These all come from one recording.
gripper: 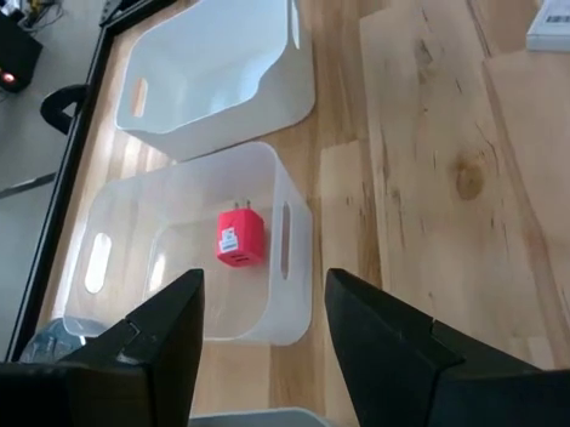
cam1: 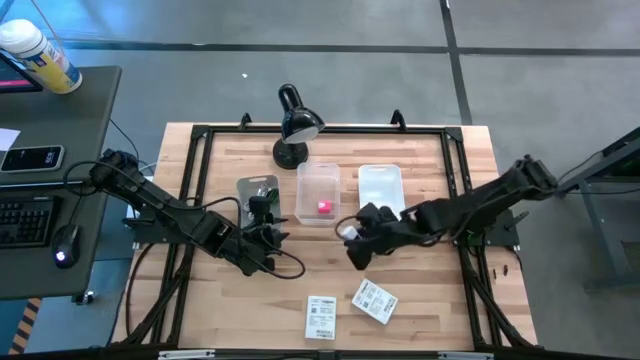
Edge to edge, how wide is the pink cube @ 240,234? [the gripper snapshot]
0.042 metres.
